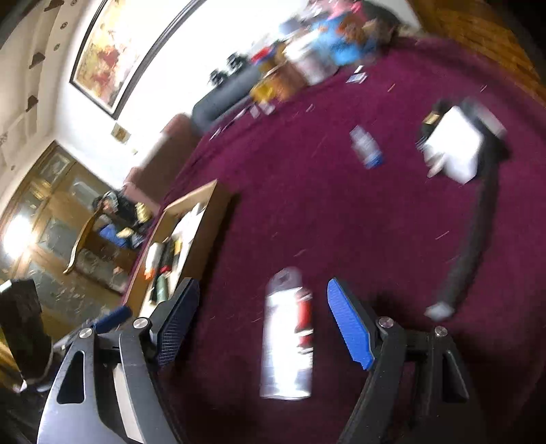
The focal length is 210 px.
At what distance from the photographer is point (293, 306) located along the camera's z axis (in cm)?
16.1

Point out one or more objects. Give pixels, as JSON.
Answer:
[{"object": "white plug adapter", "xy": [453, 149]}]

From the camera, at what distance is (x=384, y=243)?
138 mm

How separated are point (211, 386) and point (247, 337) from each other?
2.77 inches

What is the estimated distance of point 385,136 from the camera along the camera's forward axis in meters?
0.186

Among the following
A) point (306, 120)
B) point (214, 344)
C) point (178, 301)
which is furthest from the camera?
point (306, 120)

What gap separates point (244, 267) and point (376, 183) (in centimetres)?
15.9

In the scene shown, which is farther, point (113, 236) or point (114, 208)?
point (113, 236)

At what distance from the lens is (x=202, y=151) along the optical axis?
0.660 meters

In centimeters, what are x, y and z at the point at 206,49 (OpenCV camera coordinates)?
(-45.2, -142.3, 122.0)

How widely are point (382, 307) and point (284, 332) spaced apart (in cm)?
7.8

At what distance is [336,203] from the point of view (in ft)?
0.622

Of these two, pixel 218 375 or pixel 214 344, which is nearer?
pixel 218 375

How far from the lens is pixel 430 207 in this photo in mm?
122

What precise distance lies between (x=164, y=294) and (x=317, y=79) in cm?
51.5

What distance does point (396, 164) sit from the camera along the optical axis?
162 mm

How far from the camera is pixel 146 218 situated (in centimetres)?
178.7

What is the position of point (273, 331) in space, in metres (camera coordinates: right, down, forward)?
(0.009, 0.089, 0.159)
